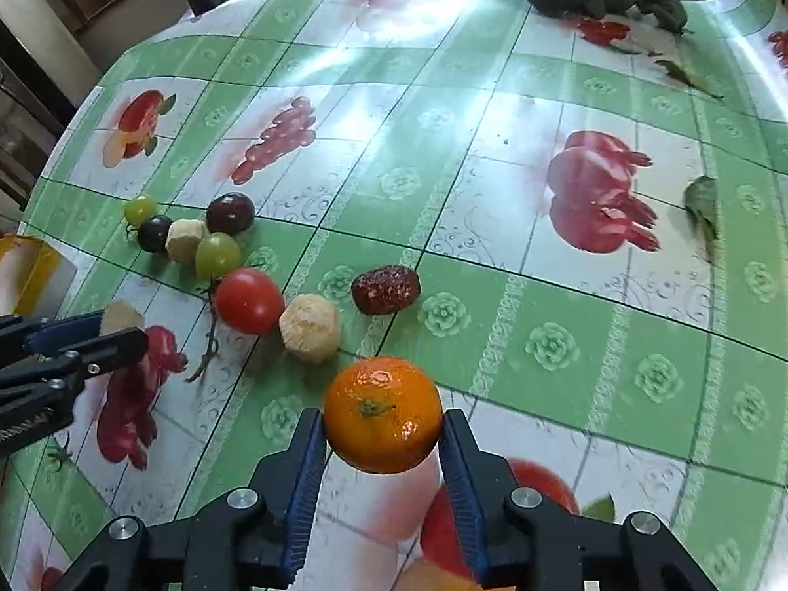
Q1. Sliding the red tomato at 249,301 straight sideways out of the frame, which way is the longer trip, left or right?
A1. right

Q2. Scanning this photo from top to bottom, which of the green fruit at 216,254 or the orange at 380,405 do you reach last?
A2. the orange

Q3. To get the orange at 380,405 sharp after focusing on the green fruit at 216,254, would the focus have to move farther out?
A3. no

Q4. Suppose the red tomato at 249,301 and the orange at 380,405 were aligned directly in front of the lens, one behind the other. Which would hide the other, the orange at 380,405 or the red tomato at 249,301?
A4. the orange

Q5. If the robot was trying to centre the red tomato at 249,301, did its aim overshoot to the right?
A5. yes

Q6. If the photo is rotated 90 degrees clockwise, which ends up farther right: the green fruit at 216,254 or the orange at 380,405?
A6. the green fruit

